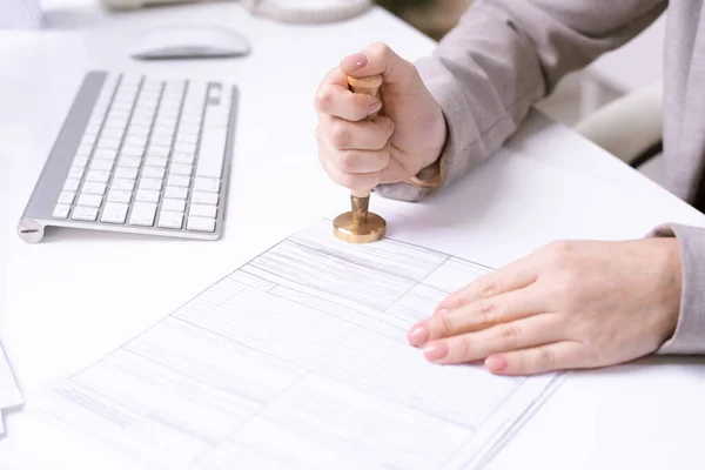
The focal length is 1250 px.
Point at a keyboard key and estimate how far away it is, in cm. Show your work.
Pixel: (212, 153)
Opposite edges: (208, 175), (216, 128)
Apparent span = sqrt((216 - 208)^2 + (175 - 128)^2) = 48 px
Physical span: about 3.6 cm
Depth = focal length * physical span / apparent span = 1250 * 3.6 / 48 = 93.8 cm
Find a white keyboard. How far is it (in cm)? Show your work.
Pixel: (138, 159)
Opposite edges: (25, 210), (234, 119)
Apparent span = sqrt((234 - 25)^2 + (210 - 119)^2) = 228 px
Physical span: about 16.8 cm
Depth = focal length * physical span / apparent span = 1250 * 16.8 / 228 = 92.1 cm
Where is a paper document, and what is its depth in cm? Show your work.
Pixel: (300, 369)
Opposite edges: (49, 390), (554, 376)
Apparent span = sqrt((554 - 49)^2 + (390 - 376)^2) = 505 px
Physical span: about 29.3 cm
Depth = focal length * physical span / apparent span = 1250 * 29.3 / 505 = 72.5 cm
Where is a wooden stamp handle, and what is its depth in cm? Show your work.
Pixel: (371, 91)
Opposite edges: (366, 212), (367, 76)
Apparent span = sqrt((367 - 366)^2 + (212 - 76)^2) = 136 px
Physical span: about 8.9 cm
Depth = focal length * physical span / apparent span = 1250 * 8.9 / 136 = 81.8 cm
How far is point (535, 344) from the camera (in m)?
0.747
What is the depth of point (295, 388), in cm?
71.9
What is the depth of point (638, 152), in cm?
103.7
